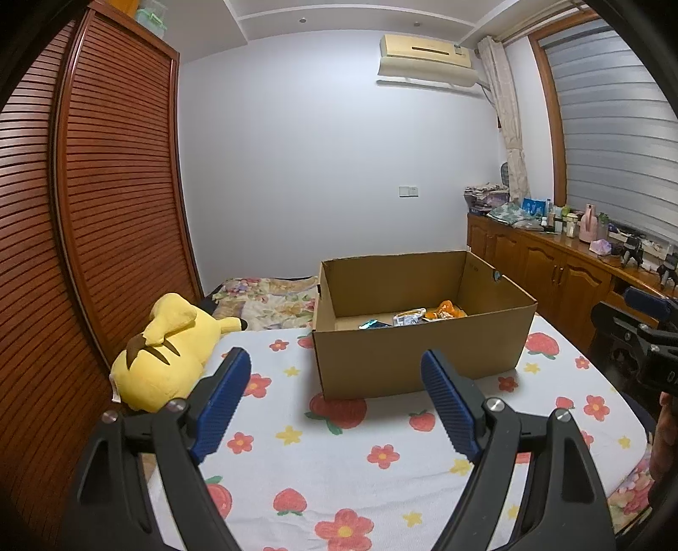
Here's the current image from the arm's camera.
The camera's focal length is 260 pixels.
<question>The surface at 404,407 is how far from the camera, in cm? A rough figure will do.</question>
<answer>~31 centimeters</answer>
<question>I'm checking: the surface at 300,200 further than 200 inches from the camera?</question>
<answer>No</answer>
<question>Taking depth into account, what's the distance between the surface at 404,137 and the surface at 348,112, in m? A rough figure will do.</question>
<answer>~0.50 meters</answer>
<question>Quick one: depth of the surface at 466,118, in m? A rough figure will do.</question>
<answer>~1.80 meters</answer>
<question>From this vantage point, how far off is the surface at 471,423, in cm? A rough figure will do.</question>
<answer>~7 centimeters</answer>
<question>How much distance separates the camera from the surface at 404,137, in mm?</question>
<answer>~1877 millimeters</answer>
